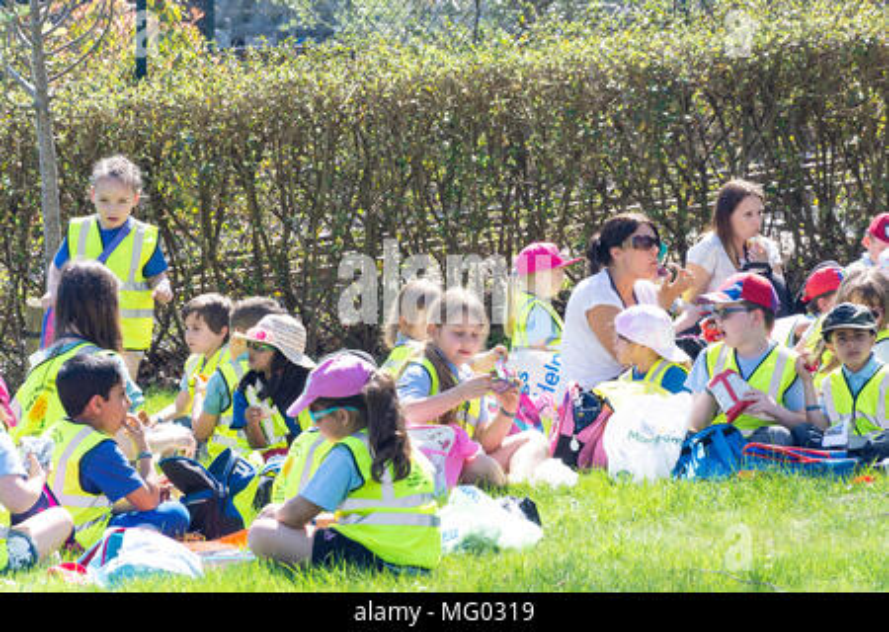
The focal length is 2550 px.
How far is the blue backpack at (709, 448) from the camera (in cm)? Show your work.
Opposite edges: (675, 464), (743, 463)
Physical span ≈ 32.2 cm
Apparent span = √((743 − 675)² + (464 − 463)²) = 68 px
Distance = focal length × physical span / apparent span = 2550 × 32.2 / 68 = 1207.5 cm
